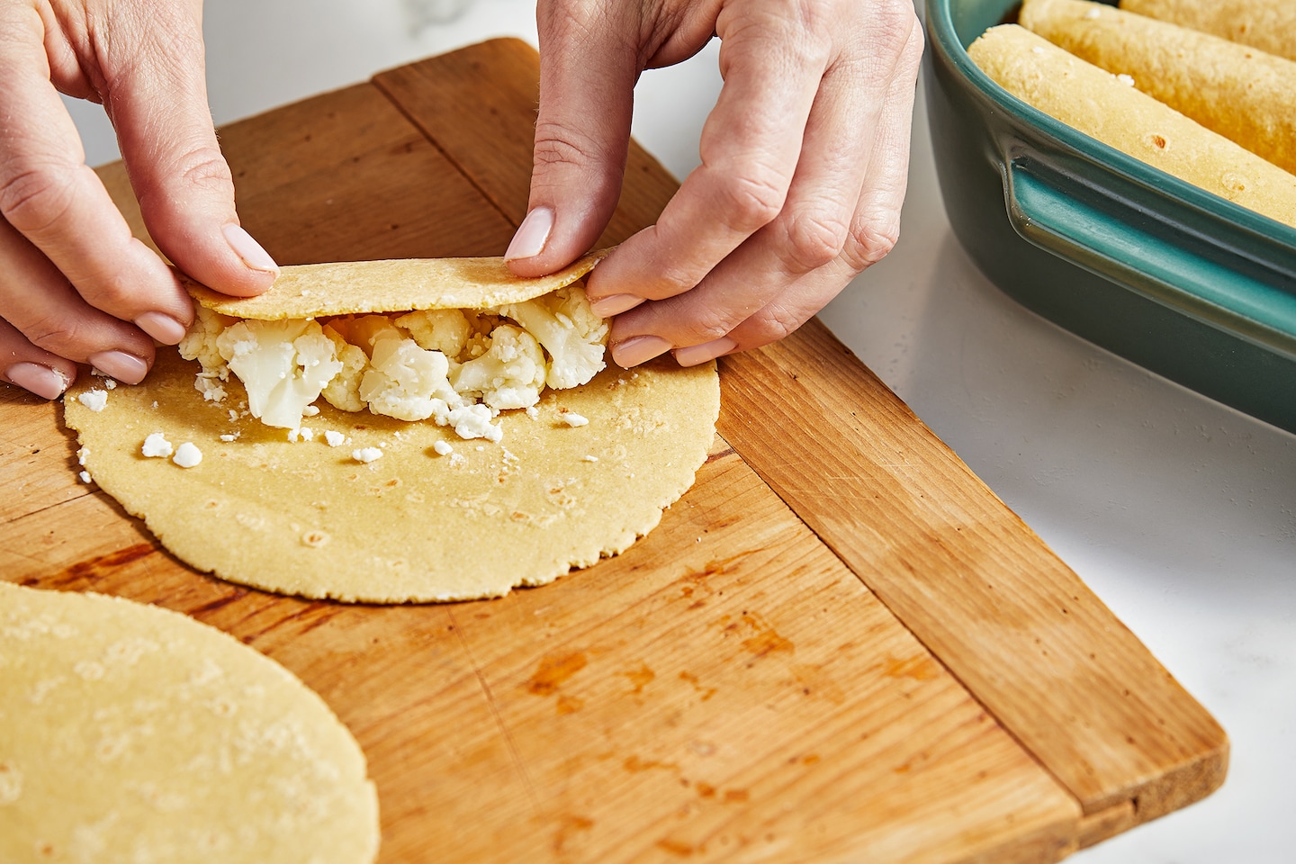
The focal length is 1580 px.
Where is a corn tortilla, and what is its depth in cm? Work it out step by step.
Location: (406, 487)
Endpoints: (105, 487), (691, 477)
Apparent size = sqrt((691 - 105)^2 + (487 - 477)^2) = 586 px
True size ≈ 13.6 cm
Depth = focal length * true size / apparent size = 1580 * 13.6 / 586 = 36.7 cm
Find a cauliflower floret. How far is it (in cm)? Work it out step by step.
Location: (279, 367)
Endpoints: (226, 329), (319, 394)
Apparent size = sqrt((319 - 226)^2 + (394 - 329)^2) = 113 px
True size ≈ 2.7 cm
Depth = focal length * true size / apparent size = 1580 * 2.7 / 113 = 37.8 cm
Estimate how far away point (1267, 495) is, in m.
0.407
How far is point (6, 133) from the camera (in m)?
0.347
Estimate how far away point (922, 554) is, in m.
0.363
